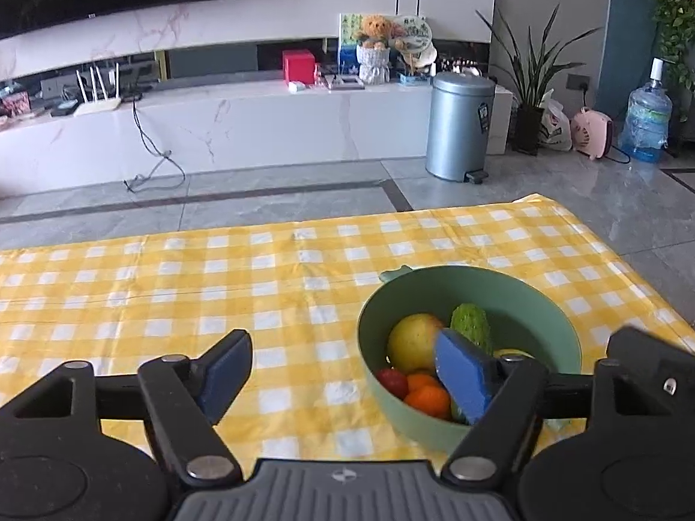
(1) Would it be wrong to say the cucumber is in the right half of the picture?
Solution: no
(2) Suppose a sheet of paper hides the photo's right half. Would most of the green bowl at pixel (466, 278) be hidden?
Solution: yes
